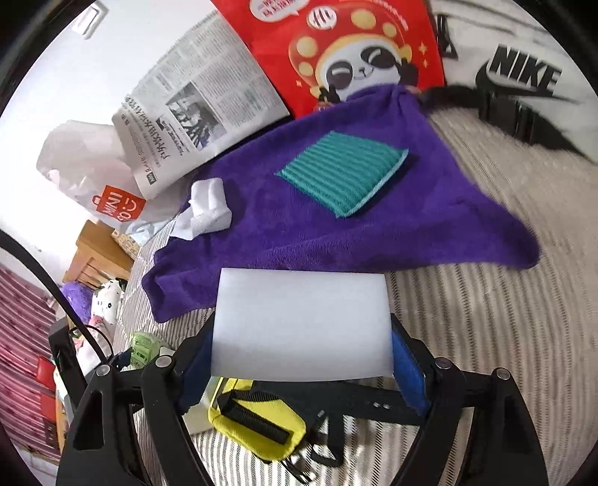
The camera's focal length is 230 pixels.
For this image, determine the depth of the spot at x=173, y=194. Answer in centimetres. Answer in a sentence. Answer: The spot at x=173, y=194 lies at roughly 37.1 cm from the camera.
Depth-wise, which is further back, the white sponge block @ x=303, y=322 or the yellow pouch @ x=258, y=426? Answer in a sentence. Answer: Looking at the white sponge block @ x=303, y=322 and the yellow pouch @ x=258, y=426, the one further back is the yellow pouch.
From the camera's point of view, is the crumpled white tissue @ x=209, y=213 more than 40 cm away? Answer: No
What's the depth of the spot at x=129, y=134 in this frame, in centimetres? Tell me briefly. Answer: The spot at x=129, y=134 sits 26.9 cm from the camera.
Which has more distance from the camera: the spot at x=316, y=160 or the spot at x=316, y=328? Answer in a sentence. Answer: When the spot at x=316, y=328 and the spot at x=316, y=160 are compared by camera distance, the farther is the spot at x=316, y=160.
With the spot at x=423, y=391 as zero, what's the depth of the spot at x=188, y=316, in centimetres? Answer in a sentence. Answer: The offset in depth of the spot at x=188, y=316 relative to the spot at x=423, y=391 is 18.5 cm.
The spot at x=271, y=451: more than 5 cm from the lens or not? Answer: Yes
